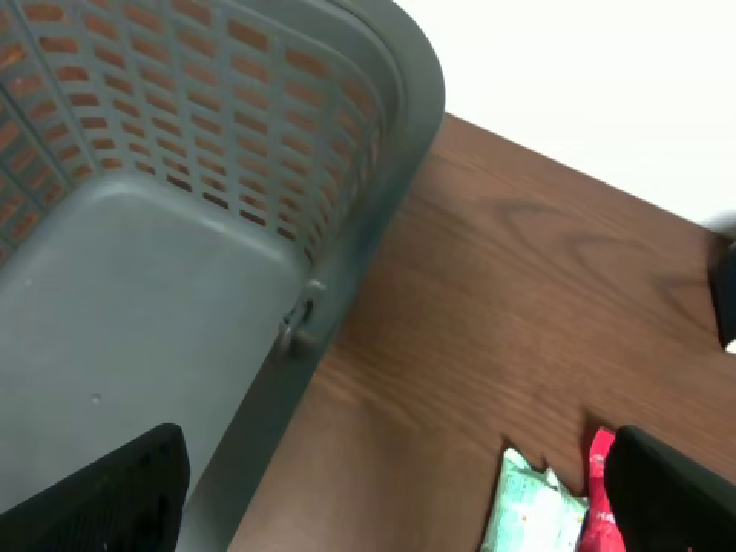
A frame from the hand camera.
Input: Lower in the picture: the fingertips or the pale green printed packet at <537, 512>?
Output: The pale green printed packet at <537, 512>.
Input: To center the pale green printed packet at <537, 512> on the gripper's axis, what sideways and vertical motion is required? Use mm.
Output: Right by 119 mm, down by 281 mm.
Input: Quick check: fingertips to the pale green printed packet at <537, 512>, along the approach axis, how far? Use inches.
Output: 8.3 in.
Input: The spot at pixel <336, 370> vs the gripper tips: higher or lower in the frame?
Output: Higher.
